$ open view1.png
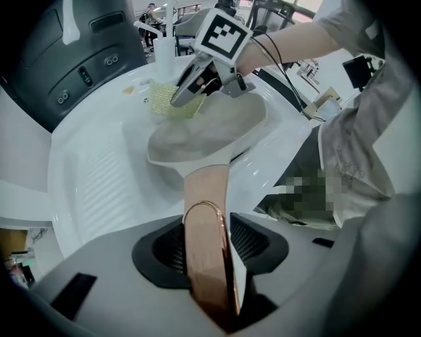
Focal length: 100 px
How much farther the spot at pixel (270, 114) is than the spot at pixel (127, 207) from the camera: 0.094 m.
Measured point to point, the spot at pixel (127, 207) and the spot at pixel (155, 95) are 0.221 m apart.
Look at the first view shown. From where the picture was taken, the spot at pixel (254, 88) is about 0.171 m away.
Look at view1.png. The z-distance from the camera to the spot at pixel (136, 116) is 0.231 m.
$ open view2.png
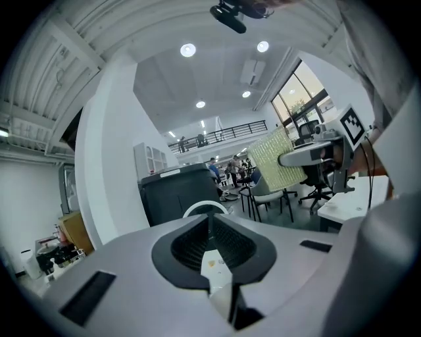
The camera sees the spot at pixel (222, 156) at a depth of 6.846 m.
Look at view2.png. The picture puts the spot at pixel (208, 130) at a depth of 6.856 m.
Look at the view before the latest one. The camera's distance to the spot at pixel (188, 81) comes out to 0.139 m.
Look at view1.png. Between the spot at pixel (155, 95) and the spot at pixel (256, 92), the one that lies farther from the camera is the spot at pixel (256, 92).
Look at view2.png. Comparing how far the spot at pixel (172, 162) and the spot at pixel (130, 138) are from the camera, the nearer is the spot at pixel (130, 138).
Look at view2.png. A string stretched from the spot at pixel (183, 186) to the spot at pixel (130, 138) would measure 0.498 m.
